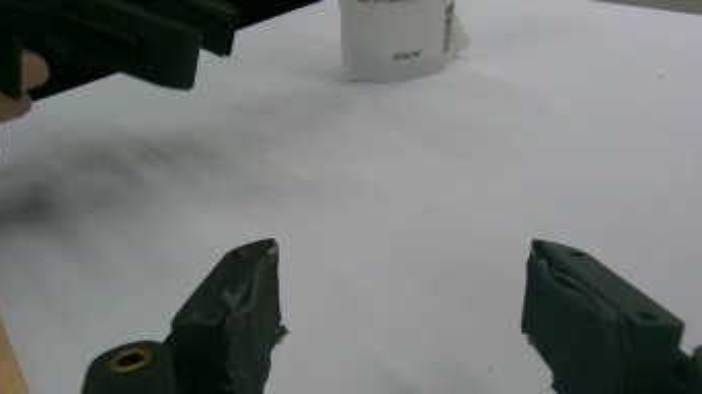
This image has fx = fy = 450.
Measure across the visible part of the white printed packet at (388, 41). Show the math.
Real size ≈ 9.7 cm
Endpoints: (341, 41), (469, 41)
Size in pixels = 469 - 341 = 128 px
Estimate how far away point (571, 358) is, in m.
0.082
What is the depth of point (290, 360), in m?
0.161
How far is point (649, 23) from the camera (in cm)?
35.4
